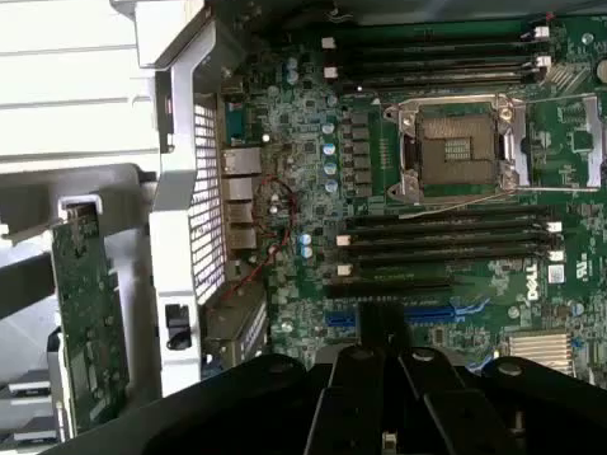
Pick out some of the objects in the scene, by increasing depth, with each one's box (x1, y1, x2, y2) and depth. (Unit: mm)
- green circuit board: [52, 206, 130, 435]; 319 mm
- silver heatsink: [509, 332, 574, 375]; 357 mm

